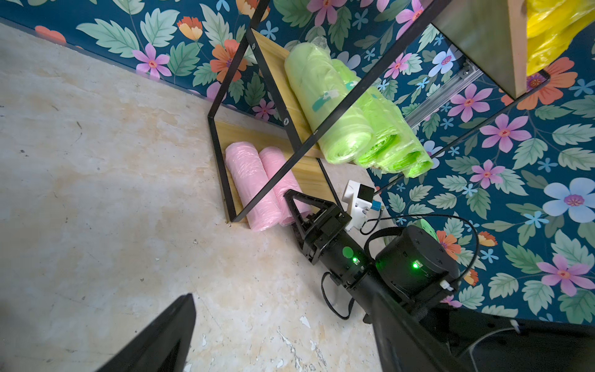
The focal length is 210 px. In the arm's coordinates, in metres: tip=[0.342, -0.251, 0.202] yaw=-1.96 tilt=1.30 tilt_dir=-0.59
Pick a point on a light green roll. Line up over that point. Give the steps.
Light green roll: pixel (317, 83)
Going straight down, the gripper lands at: (177, 357)
Offset right in the image ≈ 0.016 m
Offset up in the image ≈ 0.198 m
Image right, in the arm's axes = (cos(yaw), sin(yaw)) = (cos(-1.96), sin(-1.96)) = (-0.379, -0.925)
Image up, in the arm's axes = (-sin(yaw), cos(yaw)) = (0.925, -0.379)
Move = offset right · image right + offset up · image up = 0.016 · (-0.379, -0.925) + 0.198 · (0.925, -0.379) = (0.177, -0.090) m
Goal = tip + move = (0.342, -0.251) + (0.177, -0.090) = (0.519, -0.341) m
Length of the move = √(0.177² + (-0.090)²) = 0.199 m
Lined up already (within 0.02 m)? 0.199 ≥ 0.02, so no
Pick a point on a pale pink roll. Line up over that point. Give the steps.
Pale pink roll: pixel (242, 160)
Going straight down, the gripper lands at: (177, 357)
Offset right in the image ≈ 0.004 m
Offset up in the image ≈ 0.228 m
Image right, in the arm's axes = (cos(yaw), sin(yaw)) = (cos(-1.96), sin(-1.96)) = (-0.379, -0.925)
Image up, in the arm's axes = (-sin(yaw), cos(yaw)) = (0.925, -0.379)
Move = offset right · image right + offset up · image up = 0.004 · (-0.379, -0.925) + 0.228 · (0.925, -0.379) = (0.209, -0.090) m
Goal = tip + move = (0.342, -0.251) + (0.209, -0.090) = (0.551, -0.341) m
Length of the move = √(0.209² + (-0.090)²) = 0.228 m
Lined up already (within 0.02 m)? 0.228 ≥ 0.02, so no
